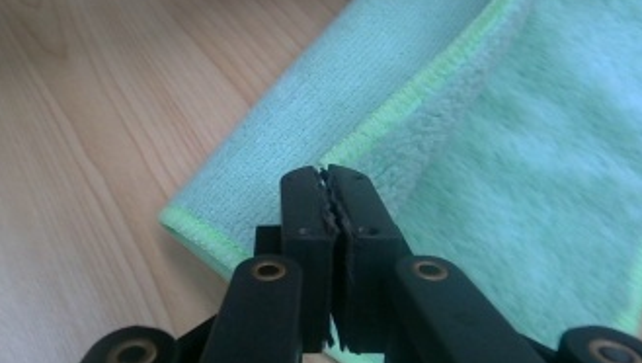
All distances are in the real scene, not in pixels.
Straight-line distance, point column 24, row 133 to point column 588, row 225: 22.7cm.
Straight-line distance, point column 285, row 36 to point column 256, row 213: 9.1cm.
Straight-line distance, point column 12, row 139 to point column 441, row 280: 18.0cm.
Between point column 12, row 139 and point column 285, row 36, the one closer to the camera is point column 12, row 139.
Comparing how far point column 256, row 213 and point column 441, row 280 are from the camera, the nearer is point column 441, row 280.
